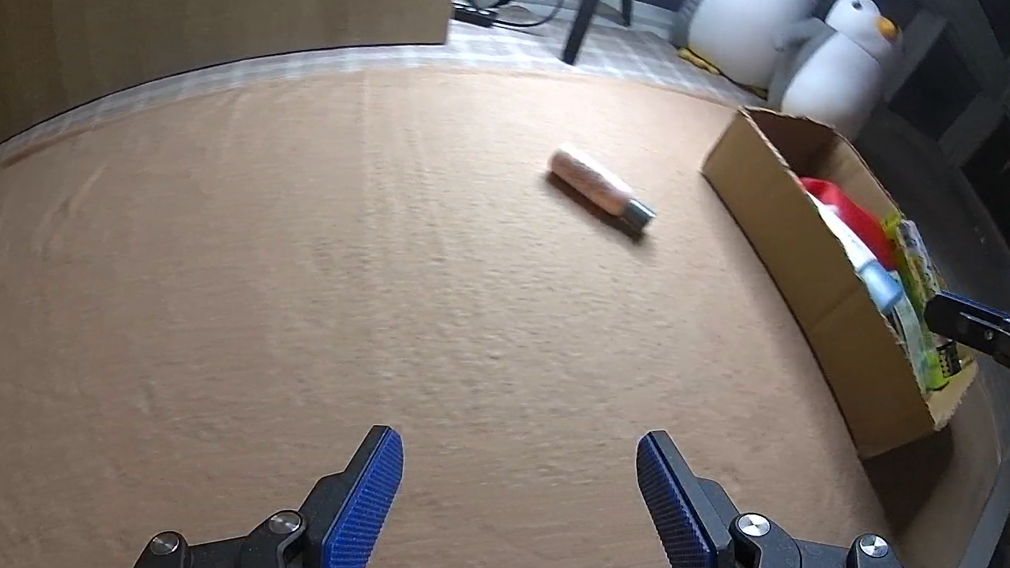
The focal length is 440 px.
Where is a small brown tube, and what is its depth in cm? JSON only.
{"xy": [580, 170], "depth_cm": 25.0}
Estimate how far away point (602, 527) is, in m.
0.16
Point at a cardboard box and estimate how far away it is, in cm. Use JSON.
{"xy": [752, 167], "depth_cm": 27.0}
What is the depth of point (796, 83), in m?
0.37
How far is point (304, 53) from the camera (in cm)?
28.8
